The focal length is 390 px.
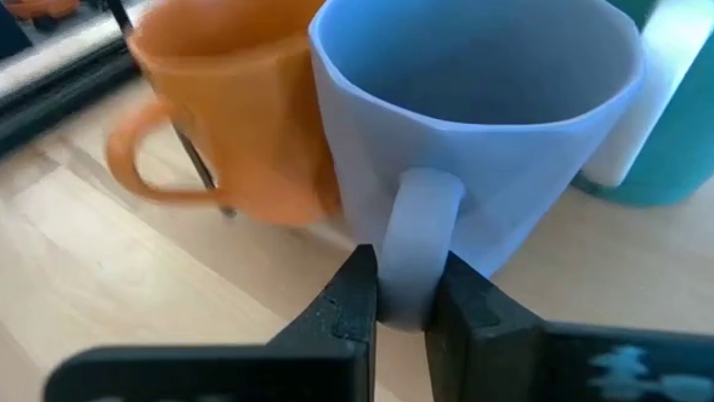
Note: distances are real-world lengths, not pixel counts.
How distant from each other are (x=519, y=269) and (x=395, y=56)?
10.8 cm

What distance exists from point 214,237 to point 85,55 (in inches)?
13.73

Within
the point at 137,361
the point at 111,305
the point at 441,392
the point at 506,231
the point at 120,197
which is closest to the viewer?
the point at 137,361

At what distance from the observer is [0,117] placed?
14.91 inches

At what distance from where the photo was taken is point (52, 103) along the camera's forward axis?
38.6cm

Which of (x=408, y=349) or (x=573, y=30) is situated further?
(x=408, y=349)

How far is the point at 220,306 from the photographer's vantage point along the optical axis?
0.752ft

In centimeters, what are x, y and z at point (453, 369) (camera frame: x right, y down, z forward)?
(1.8, 3.1, 7.3)

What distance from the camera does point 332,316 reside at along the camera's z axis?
0.216 feet

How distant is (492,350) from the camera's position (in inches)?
2.25

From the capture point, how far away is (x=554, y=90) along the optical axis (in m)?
0.136

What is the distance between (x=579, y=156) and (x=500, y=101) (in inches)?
2.66

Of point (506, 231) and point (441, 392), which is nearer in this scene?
point (441, 392)

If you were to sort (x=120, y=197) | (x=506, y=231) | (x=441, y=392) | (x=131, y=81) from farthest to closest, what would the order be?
(x=131, y=81) → (x=120, y=197) → (x=506, y=231) → (x=441, y=392)

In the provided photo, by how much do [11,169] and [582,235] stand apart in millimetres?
441

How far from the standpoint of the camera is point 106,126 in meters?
0.369

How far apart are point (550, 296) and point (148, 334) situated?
21.0 centimetres

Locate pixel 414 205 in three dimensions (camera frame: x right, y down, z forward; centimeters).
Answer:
(1.3, 0.1, 8.8)

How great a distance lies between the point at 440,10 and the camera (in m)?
0.147

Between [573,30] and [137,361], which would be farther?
[573,30]

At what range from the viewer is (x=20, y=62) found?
500mm

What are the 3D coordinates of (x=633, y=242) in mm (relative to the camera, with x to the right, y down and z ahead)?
(126, 19, 181)

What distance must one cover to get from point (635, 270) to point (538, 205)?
10.0cm
